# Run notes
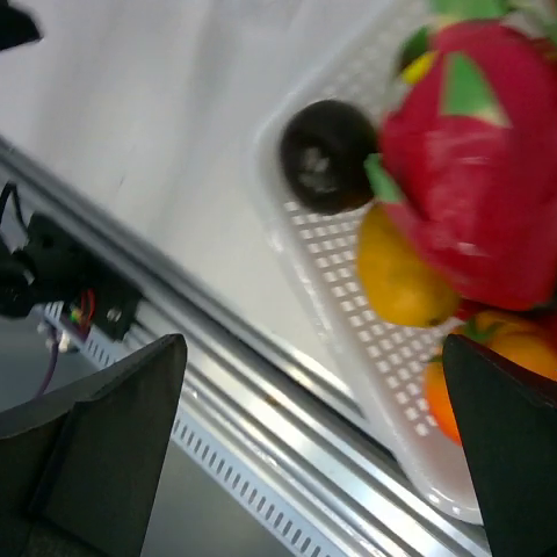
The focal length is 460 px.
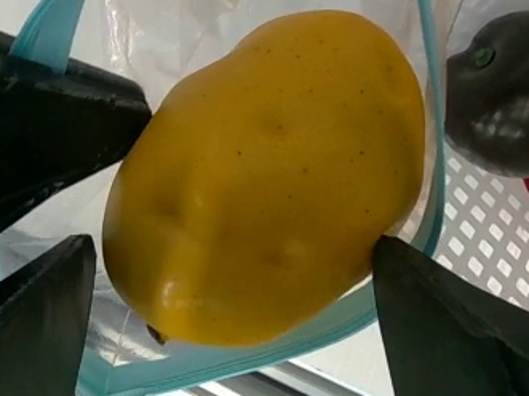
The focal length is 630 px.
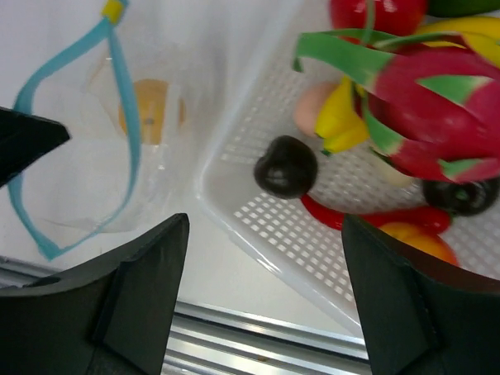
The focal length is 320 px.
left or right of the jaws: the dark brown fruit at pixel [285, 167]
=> Right
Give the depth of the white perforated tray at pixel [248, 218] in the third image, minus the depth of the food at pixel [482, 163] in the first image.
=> 5.4 inches
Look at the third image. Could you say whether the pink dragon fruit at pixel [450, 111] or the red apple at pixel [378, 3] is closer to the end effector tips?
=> The pink dragon fruit
